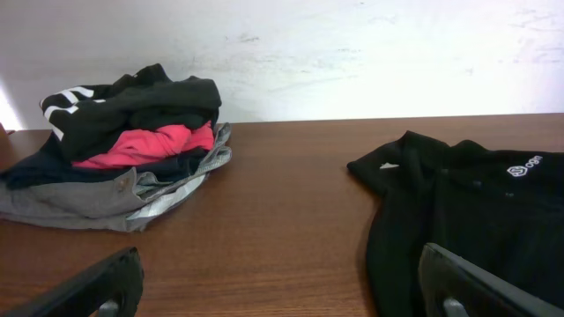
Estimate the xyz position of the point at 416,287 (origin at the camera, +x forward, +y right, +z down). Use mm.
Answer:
(269, 126, 121)

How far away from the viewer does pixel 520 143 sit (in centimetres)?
51.1

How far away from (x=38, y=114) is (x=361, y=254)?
70.4 cm

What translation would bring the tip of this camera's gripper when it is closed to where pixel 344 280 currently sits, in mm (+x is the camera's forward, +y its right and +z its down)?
(185, 61, 86)

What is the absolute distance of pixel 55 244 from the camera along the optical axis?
1.077 ft

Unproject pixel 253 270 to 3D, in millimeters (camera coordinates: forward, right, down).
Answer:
(293, -30, 114)

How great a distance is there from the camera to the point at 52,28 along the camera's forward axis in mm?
524

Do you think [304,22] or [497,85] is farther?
[497,85]

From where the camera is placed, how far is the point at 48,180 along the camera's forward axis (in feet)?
1.183

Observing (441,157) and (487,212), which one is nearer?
(487,212)

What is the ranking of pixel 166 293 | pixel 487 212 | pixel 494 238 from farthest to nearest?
1. pixel 487 212
2. pixel 494 238
3. pixel 166 293

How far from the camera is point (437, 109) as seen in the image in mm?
621

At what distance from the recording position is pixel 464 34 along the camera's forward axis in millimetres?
546

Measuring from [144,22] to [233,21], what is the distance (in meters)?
0.164

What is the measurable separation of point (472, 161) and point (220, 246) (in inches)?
15.23

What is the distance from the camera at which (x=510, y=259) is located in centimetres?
29.2

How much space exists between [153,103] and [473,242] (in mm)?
418

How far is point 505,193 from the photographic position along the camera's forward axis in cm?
37.8

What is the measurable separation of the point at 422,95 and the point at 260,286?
0.525 meters

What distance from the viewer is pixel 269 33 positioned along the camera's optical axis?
53.7cm

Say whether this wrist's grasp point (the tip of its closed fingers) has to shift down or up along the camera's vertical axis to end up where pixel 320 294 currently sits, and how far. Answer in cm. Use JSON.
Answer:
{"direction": "down", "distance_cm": 9.3}

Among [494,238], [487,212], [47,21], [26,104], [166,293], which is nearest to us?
[166,293]

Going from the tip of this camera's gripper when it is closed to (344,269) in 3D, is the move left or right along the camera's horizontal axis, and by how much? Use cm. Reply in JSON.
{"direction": "right", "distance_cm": 6.4}

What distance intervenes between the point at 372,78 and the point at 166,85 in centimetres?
39.6

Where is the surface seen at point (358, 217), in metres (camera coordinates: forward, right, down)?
(0.359, 0.094, 0.073)

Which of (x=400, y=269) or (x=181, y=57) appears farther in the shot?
(x=181, y=57)

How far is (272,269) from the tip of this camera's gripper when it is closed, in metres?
0.214
